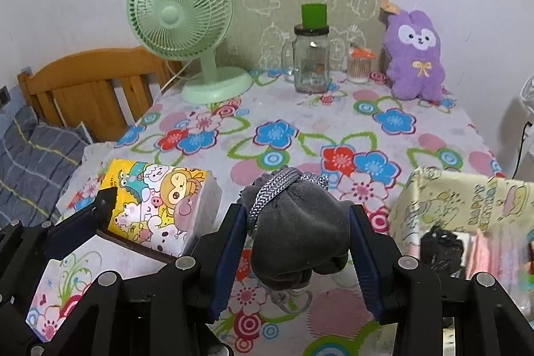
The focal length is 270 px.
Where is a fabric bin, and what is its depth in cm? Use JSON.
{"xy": [462, 202], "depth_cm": 22.6}
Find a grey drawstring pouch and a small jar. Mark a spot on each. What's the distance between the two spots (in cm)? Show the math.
Grey drawstring pouch: pixel (299, 225), depth: about 10.7 cm
Small jar: pixel (311, 46), depth: about 50.9 cm
Gap in the image plane: about 22.8 cm
Depth gap = 50.9 - 10.7 = 40.2 cm
Straight-line distance = sqrt(gap in the image plane^2 + depth gap^2) = sqrt(22.8^2 + 40.2^2) = 46.2 cm
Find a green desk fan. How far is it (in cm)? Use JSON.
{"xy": [180, 0], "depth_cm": 38.8}
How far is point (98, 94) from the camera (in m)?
0.75
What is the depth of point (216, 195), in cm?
14.0
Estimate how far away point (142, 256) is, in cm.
26.8
